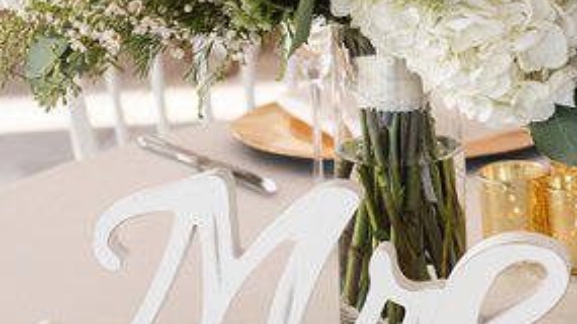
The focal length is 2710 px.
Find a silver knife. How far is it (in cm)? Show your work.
Pixel: (203, 163)
Edge pixels: (136, 138), (274, 189)
Size in pixels = sqrt((274 - 136)^2 + (189 - 138)^2) = 147 px
Real size ≈ 12.4 cm
Distance from the camera = focal length * real size / size in pixels = 2710 * 12.4 / 147 = 228.6 cm
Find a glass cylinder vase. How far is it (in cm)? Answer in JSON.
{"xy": [391, 181], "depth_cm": 197.1}
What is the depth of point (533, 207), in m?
2.177
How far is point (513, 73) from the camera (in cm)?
186.9
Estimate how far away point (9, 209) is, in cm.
232.9
